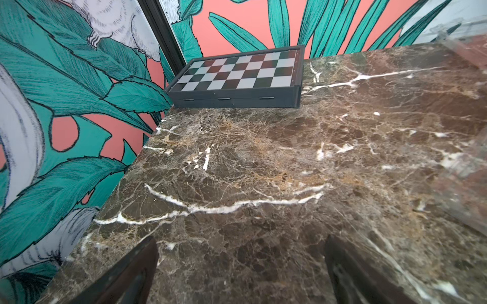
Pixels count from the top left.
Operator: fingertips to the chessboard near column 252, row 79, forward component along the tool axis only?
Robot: 23.5 cm
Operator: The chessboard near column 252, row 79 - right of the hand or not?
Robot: Yes
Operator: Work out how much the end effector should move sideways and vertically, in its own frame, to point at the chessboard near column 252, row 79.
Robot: Right by 2.2 cm and up by 5.4 cm
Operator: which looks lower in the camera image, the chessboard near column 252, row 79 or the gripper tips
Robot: The gripper tips
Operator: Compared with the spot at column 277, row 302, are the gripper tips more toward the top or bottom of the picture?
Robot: Top
